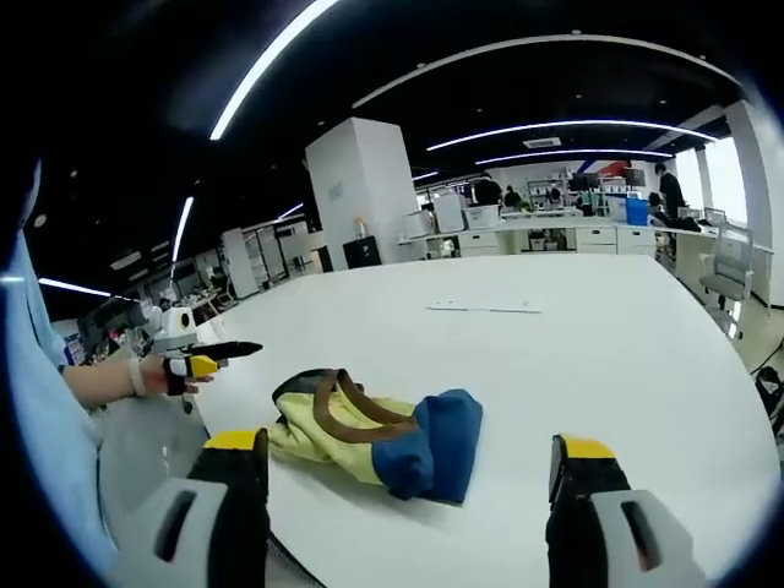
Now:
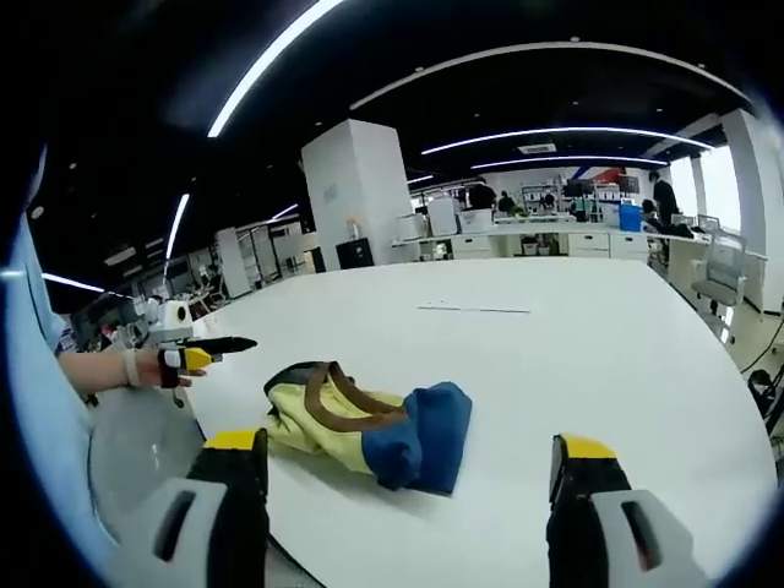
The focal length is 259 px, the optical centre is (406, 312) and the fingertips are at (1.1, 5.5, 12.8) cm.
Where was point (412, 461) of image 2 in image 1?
[423, 473]
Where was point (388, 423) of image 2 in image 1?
[399, 433]
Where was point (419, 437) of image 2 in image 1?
[430, 447]
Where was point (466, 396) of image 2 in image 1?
[476, 402]
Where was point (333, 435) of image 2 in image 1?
[343, 446]
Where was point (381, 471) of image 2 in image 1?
[391, 481]
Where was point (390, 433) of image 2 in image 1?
[400, 443]
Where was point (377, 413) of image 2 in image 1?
[388, 423]
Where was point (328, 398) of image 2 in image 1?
[337, 407]
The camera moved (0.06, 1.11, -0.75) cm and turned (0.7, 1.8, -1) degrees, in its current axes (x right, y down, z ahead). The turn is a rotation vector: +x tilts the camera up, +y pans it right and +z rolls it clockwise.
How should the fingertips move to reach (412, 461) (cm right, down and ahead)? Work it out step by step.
In image 1: (423, 473)
Lens distortion: too large to triangulate
Estimated depth ≈ 19.4 cm
Right of the camera ≈ 0.5 cm
Down from the camera ≈ 12.7 cm
From the fingertips = (right, down, depth) - fingertips = (0.5, 12.7, 19.4) - (1.1, 5.5, 12.8) = (-0.6, 7.2, 6.6) cm
If I closed now, would that point be between the fingertips? no
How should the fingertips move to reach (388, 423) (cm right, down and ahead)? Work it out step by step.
In image 1: (399, 433)
Lens distortion: too large to triangulate
Estimated depth ≈ 23.6 cm
Right of the camera ≈ -1.7 cm
Down from the camera ≈ 10.8 cm
From the fingertips = (right, down, depth) - fingertips = (-1.7, 10.8, 23.6) - (1.1, 5.5, 12.8) = (-2.8, 5.3, 10.8) cm
If I closed now, would that point be between the fingertips? no
